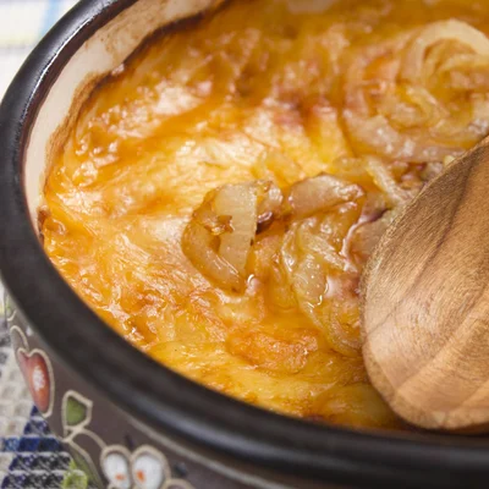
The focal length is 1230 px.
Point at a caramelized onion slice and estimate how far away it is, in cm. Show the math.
Pixel: (227, 230)
Opposite edges: (203, 274), (257, 181)
Size in pixels = sqrt((257 - 203)^2 + (274 - 181)^2) = 108 px
Real size ≈ 2.5 cm
Depth = focal length * real size / size in pixels = 1230 * 2.5 / 108 = 28.5 cm
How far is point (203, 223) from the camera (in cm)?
28.6
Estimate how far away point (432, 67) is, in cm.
33.8
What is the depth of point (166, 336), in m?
0.270
